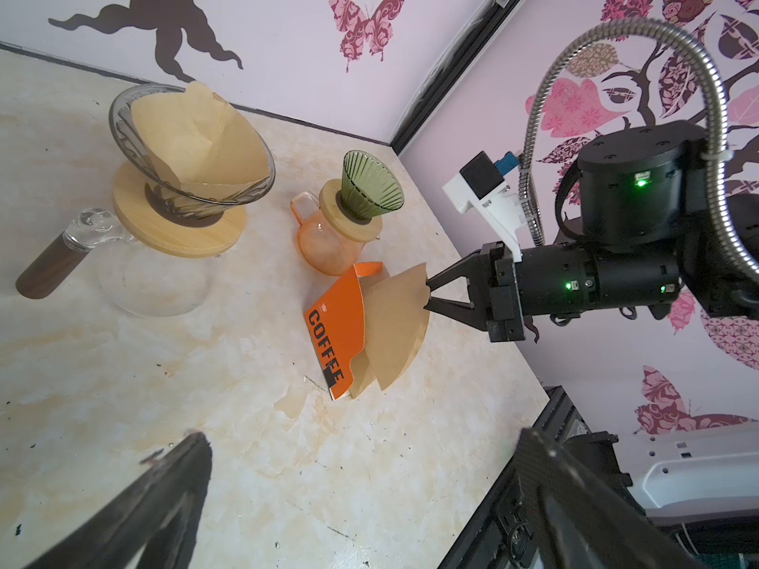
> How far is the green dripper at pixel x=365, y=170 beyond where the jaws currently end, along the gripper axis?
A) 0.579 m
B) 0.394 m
B
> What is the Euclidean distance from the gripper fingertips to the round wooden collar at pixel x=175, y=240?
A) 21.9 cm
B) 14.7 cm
A
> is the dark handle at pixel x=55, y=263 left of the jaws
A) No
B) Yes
B
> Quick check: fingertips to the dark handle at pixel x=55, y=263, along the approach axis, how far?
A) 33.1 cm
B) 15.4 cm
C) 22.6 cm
B
